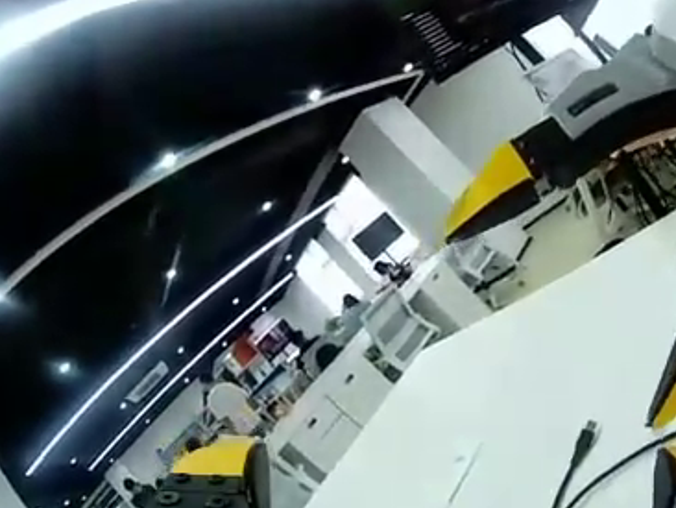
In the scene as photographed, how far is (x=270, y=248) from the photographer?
5.754 metres

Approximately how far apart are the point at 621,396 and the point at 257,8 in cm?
307.4

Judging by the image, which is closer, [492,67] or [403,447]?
[403,447]

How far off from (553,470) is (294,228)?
5480 mm

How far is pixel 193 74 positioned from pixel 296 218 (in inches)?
129.03

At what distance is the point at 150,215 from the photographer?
11.949 feet

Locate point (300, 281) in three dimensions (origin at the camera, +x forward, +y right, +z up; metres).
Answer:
(6.084, -0.599, -0.422)

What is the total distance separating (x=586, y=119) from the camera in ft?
0.501

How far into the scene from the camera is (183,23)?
85.46 inches

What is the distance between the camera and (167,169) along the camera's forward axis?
3.010 metres

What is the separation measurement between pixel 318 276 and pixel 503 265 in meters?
2.848

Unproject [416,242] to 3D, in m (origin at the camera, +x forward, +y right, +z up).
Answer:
(4.781, 0.973, 0.138)

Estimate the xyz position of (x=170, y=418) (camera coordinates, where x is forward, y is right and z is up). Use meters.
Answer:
(5.352, -2.780, -2.428)

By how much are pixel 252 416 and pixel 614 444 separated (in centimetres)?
454.7

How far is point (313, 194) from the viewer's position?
18.127ft

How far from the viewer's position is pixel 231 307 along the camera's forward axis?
6.095m

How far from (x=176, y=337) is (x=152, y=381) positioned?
811mm

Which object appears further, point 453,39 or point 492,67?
point 492,67

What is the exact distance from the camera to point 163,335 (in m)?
5.277

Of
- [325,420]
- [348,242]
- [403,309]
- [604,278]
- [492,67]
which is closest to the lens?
[604,278]

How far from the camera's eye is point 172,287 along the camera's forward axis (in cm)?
487.4

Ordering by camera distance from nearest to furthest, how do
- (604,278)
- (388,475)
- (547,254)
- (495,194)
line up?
(495,194), (604,278), (388,475), (547,254)

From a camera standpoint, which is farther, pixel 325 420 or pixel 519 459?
pixel 325 420
